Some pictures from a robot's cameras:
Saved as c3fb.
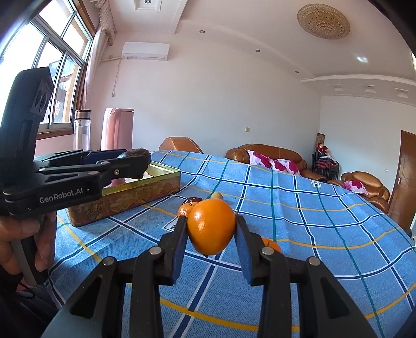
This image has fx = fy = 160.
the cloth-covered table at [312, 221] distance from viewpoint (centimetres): 29.6
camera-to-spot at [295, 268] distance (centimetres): 6.3
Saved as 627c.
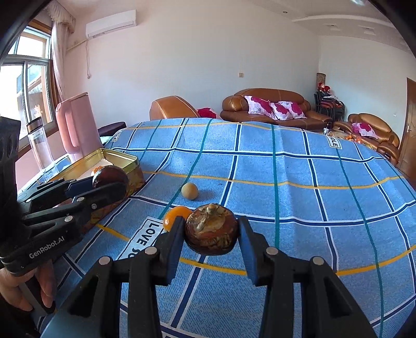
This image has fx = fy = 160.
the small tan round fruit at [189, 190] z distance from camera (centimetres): 23.6
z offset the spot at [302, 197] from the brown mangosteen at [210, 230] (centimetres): 11.8
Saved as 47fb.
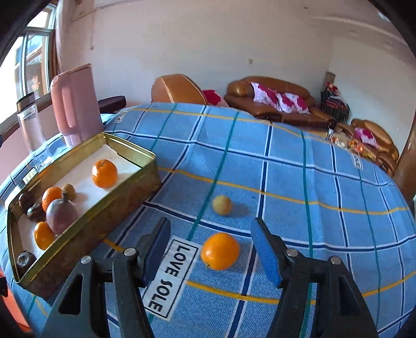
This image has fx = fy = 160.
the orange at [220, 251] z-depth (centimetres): 13.9
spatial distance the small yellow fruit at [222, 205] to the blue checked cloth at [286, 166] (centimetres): 15.5
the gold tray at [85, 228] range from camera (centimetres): 13.3
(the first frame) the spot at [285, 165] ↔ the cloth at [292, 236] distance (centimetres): 281.6
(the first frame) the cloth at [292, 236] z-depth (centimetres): 24.0
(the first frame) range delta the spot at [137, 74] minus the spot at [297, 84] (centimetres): -103.1
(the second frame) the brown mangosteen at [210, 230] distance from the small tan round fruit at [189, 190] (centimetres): 13.9
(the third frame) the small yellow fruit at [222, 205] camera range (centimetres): 20.1
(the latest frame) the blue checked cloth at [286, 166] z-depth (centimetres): 27.1
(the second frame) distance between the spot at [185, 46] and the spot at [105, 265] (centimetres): 278.1
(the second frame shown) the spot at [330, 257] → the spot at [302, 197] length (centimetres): 11.0
